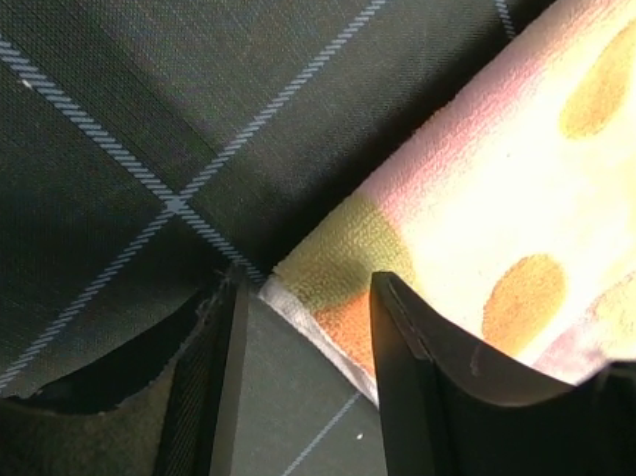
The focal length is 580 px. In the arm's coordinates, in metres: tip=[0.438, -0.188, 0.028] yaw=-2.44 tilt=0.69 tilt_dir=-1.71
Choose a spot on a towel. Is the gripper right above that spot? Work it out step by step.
Towel: at (575, 200)
Going straight down, the gripper lands at: (300, 272)
Gap right in the picture: about 0.119 m
Gap up in the picture: about -0.008 m (as if seen from straight overhead; perspective puts the point's pixel above the landing spot)
Picture right, in the arm's axes = (cos(yaw), sin(yaw)) = (cos(-2.44), sin(-2.44)) = (-0.764, -0.645)
Picture up, in the arm's axes = (-sin(yaw), cos(yaw)) = (0.645, -0.764)
Move = gap right * picture right + gap up * picture up = 0.119 * (-0.764, -0.645) + (-0.008) * (0.645, -0.764) = (-0.096, -0.071) m
Goal = tip + move = (0.438, -0.188) + (-0.096, -0.071) = (0.342, -0.259) m
Length of the move = sqrt((-0.096)^2 + (-0.071)^2) = 0.119 m
Lined up (within 0.02 m)? 0.119 >= 0.02, so no
